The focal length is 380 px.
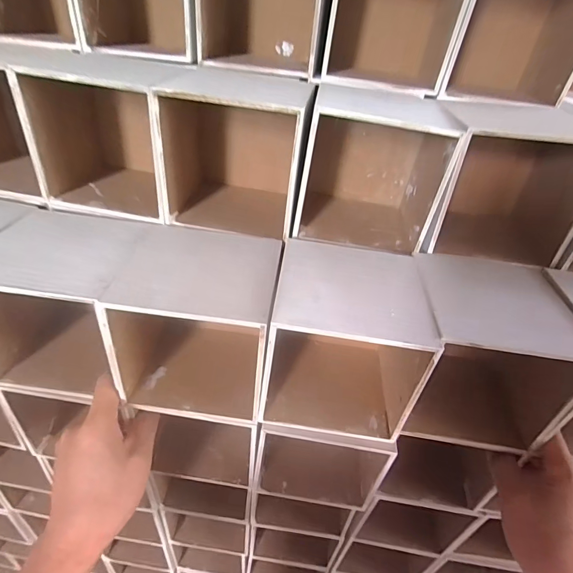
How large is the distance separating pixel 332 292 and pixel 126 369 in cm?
17.0

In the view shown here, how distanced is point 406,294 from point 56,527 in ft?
0.976

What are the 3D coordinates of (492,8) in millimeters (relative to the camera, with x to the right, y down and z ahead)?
(228, -307, 415)

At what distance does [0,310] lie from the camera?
11.92 inches

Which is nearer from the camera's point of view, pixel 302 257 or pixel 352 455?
pixel 302 257

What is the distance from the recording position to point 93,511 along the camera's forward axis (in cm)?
26.1

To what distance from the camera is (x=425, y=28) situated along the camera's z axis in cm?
40.1

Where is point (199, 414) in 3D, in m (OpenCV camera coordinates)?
(-0.071, 0.104, 0.305)

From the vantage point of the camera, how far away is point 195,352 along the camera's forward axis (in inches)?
13.87

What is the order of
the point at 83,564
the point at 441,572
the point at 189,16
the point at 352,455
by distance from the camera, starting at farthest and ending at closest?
the point at 441,572 > the point at 352,455 > the point at 189,16 > the point at 83,564

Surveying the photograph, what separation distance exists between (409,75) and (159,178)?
1.030 ft

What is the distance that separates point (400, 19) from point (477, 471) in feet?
1.573

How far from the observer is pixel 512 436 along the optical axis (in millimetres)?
324

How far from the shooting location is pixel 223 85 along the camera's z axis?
34.4 centimetres

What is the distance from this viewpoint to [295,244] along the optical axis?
0.317 m

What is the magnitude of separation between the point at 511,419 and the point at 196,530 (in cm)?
44.9

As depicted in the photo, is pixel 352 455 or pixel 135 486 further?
pixel 352 455

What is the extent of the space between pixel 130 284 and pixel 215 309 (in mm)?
64

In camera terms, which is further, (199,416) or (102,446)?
(199,416)

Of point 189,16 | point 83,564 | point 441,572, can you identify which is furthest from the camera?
point 441,572

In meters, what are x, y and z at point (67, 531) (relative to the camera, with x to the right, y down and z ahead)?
(-0.150, 0.167, 0.256)

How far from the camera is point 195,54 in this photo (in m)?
0.359

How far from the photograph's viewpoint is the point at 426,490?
0.402 m
